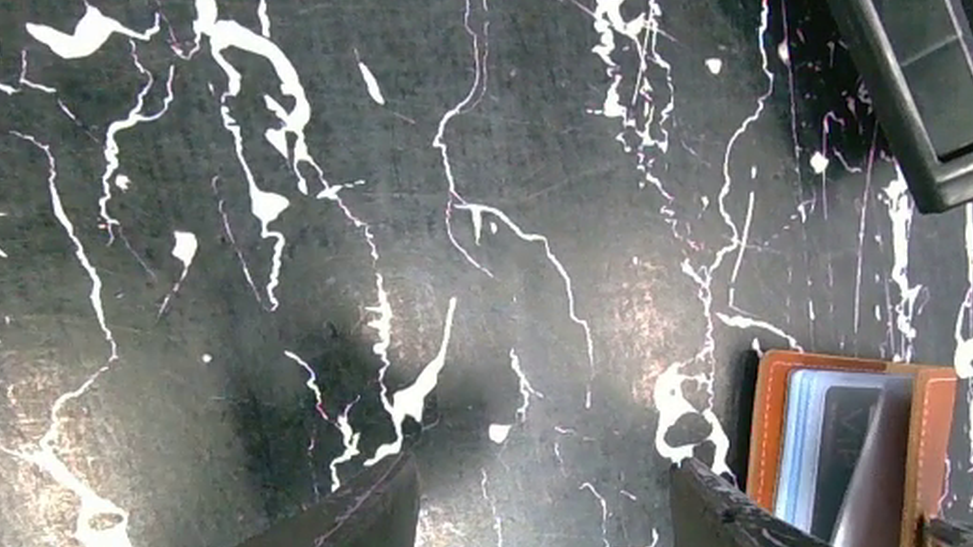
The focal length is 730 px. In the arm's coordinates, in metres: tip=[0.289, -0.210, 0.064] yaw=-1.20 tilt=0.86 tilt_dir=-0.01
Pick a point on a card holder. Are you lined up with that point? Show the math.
Card holder: pixel (932, 399)
Spot straight below the gripper: (462, 434)
Offset right in the image ≈ 0.154 m
Offset up in the image ≈ 0.008 m
Image right, in the arm's axes = (cos(yaw), sin(yaw)) = (cos(-1.20), sin(-1.20)) = (0.362, -0.932)
Image up, in the arm's axes = (-sin(yaw), cos(yaw)) = (0.932, 0.362)
Move = offset right * image right + offset up * image up = 0.154 * (0.362, -0.932) + 0.008 * (0.932, 0.362) = (0.063, -0.141) m
Goal = tip + move = (0.289, -0.210) + (0.063, -0.141) = (0.352, -0.351) m
Distance to move = sqrt(0.063^2 + (-0.141)^2) = 0.154 m
Lined up (within 0.02 m)? 0.154 >= 0.02, so no
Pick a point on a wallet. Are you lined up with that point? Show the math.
Wallet: pixel (895, 489)
Spot straight below the gripper: (462, 434)
Offset right in the image ≈ 0.145 m
Offset up in the image ≈ -0.023 m
Image right, in the arm's axes = (cos(yaw), sin(yaw)) = (cos(-1.20), sin(-1.20)) = (0.362, -0.932)
Image up, in the arm's axes = (-sin(yaw), cos(yaw)) = (0.932, 0.362)
Move = offset right * image right + offset up * image up = 0.145 * (0.362, -0.932) + (-0.023) * (0.932, 0.362) = (0.031, -0.143) m
Goal = tip + move = (0.289, -0.210) + (0.031, -0.143) = (0.320, -0.353) m
Distance to move = sqrt(0.031^2 + (-0.143)^2) = 0.146 m
Lined up (within 0.02 m)? 0.146 >= 0.02, so no
